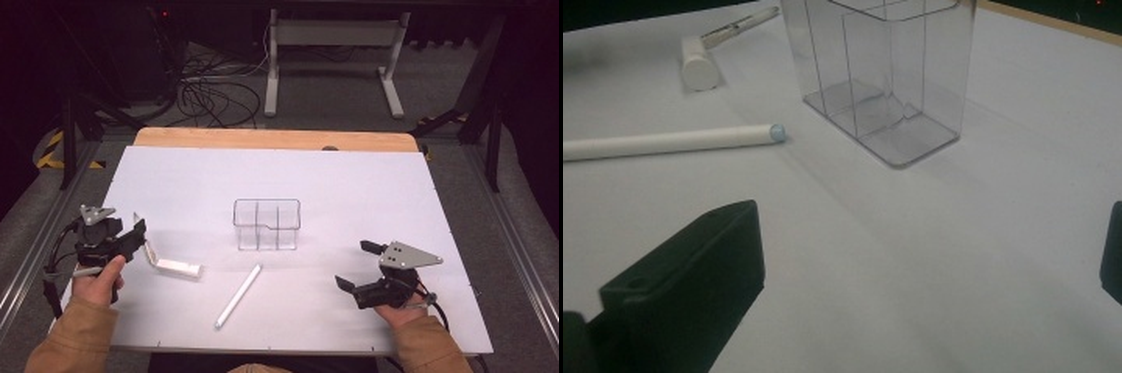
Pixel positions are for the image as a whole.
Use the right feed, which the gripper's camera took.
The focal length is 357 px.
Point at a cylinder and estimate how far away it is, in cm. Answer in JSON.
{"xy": [699, 68], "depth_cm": 29.7}
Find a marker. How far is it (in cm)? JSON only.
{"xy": [660, 143], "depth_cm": 23.1}
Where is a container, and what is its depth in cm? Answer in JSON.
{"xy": [890, 68], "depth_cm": 17.5}
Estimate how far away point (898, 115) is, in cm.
19.7
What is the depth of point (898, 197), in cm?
20.1
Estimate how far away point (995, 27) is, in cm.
42.1
